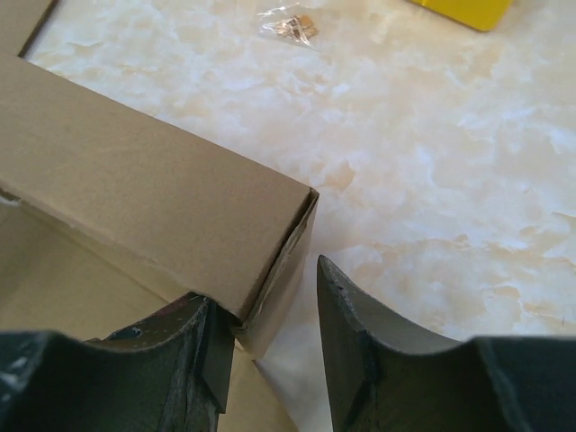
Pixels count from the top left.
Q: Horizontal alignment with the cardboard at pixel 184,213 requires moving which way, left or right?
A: For the cardboard at pixel 184,213, it's left.
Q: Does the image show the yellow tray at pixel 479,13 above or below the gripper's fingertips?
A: In the image, the yellow tray at pixel 479,13 is above the gripper's fingertips.
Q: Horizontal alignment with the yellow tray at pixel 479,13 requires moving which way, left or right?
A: For the yellow tray at pixel 479,13, it's right.
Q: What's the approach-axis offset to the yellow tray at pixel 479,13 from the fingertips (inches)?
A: The yellow tray at pixel 479,13: 6.9 inches.
